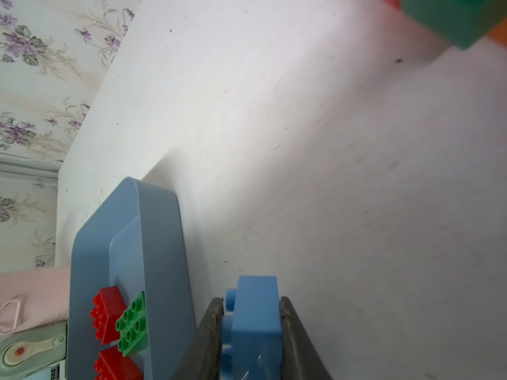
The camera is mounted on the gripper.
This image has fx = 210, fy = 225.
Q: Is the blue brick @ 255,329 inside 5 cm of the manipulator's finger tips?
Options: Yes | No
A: Yes
